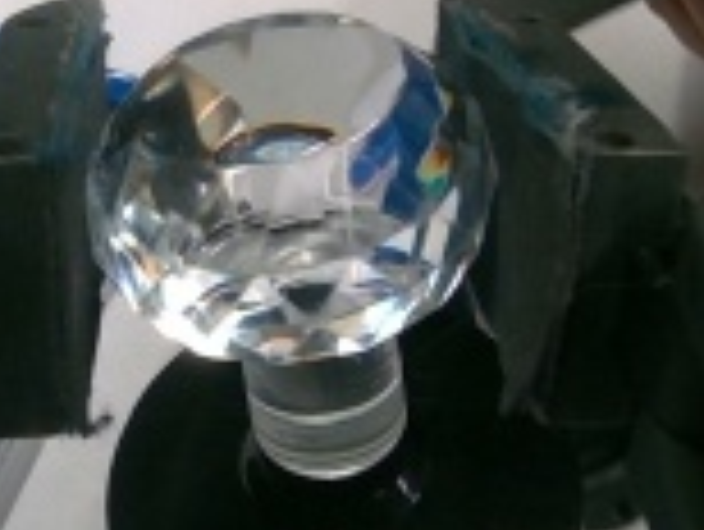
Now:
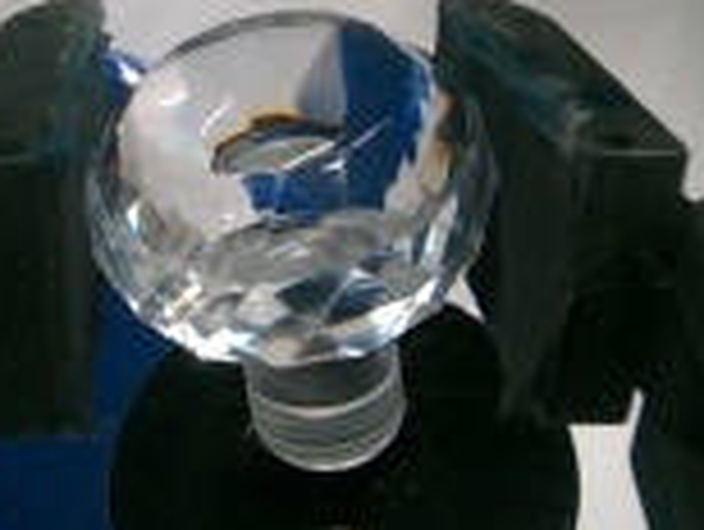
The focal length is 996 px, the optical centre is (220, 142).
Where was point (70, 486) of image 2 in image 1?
out of view
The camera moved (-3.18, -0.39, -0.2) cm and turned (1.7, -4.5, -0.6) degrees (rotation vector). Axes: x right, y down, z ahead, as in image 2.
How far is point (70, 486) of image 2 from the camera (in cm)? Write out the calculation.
Match in image 1: out of view, so can't triangulate
Estimated depth ≈ 20.6 cm
